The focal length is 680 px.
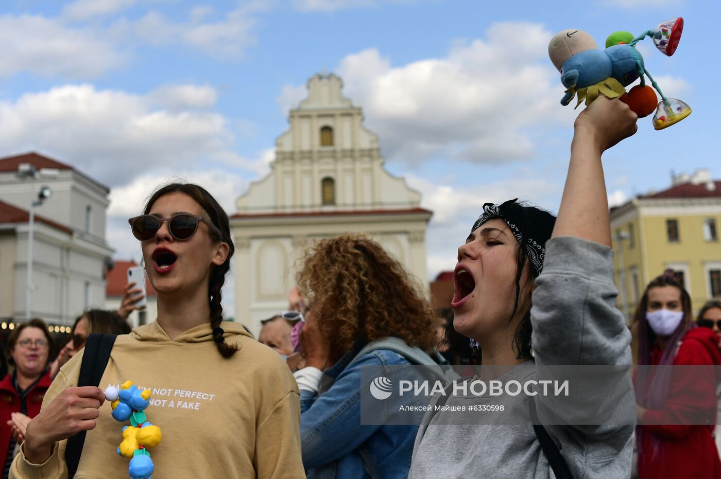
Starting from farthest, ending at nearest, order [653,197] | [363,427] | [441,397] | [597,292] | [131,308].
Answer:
[653,197], [131,308], [363,427], [441,397], [597,292]

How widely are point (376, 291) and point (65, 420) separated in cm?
154

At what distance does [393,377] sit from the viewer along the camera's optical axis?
271 cm

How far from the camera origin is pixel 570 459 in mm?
1279

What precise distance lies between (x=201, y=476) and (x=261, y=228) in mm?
41259

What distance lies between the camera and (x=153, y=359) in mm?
2088

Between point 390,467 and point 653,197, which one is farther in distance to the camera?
point 653,197

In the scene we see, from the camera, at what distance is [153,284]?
2154mm

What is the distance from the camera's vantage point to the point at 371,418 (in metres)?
2.64

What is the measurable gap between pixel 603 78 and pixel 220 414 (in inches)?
53.5

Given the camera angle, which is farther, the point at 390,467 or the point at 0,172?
the point at 0,172

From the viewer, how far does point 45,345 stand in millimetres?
4836

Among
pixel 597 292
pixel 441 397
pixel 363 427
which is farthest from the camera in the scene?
pixel 363 427

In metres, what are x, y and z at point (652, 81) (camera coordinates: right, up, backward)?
(0.57, 0.31, -1.34)

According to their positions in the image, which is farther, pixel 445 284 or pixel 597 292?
pixel 445 284

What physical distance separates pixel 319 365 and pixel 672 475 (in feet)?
6.96

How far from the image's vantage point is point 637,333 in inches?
180

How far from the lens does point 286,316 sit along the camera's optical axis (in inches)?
183

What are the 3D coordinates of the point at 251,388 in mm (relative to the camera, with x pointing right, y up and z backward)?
(-327, -447, -2043)

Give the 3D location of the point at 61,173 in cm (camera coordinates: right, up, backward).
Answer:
(-1934, 426, -4409)

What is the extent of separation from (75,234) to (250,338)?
43.6 m

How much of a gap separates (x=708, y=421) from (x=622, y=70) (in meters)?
3.14

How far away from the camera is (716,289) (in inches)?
1884
